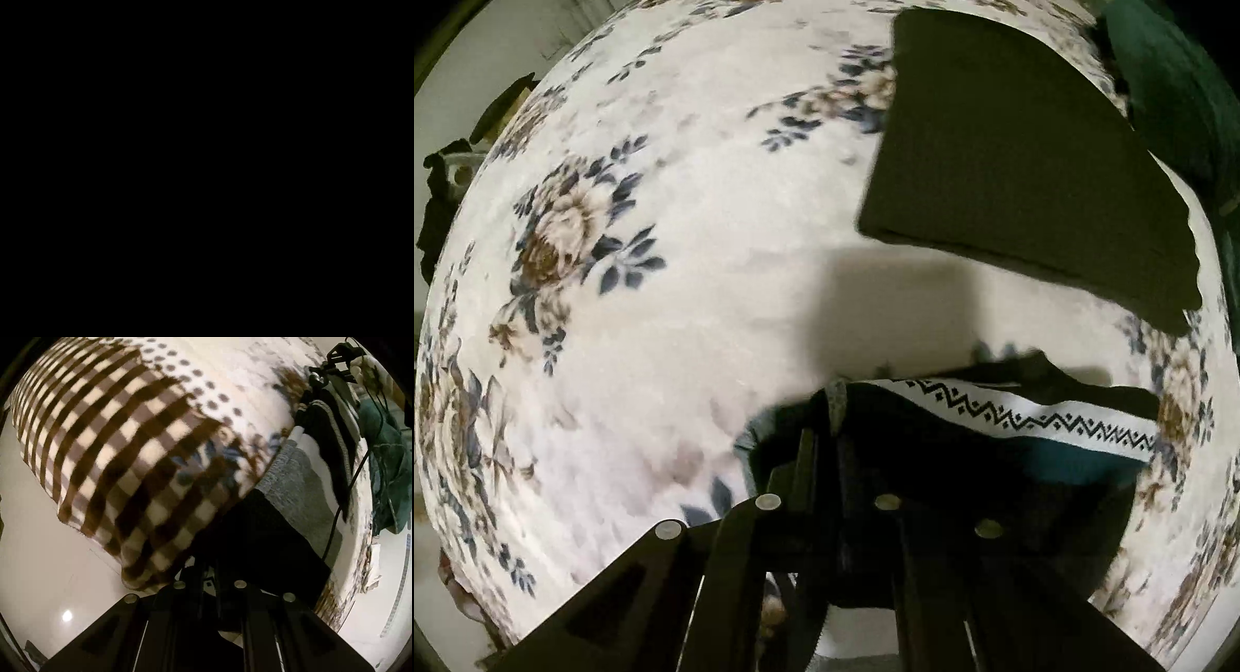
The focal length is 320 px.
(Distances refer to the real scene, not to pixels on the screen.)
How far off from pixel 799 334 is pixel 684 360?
0.176ft

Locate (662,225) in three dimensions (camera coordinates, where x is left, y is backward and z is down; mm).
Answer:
(86, -148, -59)

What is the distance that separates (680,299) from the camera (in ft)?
0.463

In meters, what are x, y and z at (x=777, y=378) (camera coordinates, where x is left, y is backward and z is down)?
(0.020, -0.135, 0.018)

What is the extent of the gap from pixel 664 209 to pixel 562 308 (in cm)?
8.2

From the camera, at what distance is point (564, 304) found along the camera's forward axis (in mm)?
141

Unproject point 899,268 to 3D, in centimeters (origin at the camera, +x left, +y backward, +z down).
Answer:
(-3.3, -14.1, -3.1)

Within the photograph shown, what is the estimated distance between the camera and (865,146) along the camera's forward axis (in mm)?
156

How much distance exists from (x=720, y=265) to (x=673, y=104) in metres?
0.144

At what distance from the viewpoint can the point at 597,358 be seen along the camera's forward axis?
0.136 metres

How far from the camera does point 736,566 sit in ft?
0.162

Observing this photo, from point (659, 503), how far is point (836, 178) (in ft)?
0.599

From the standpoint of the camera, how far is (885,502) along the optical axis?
2.75 inches

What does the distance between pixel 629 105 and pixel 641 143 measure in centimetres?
6.1

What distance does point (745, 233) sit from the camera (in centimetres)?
14.7

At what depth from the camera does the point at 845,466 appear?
86 millimetres

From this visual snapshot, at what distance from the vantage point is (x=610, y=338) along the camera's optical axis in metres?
0.137

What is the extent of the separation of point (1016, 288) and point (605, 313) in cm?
20.5
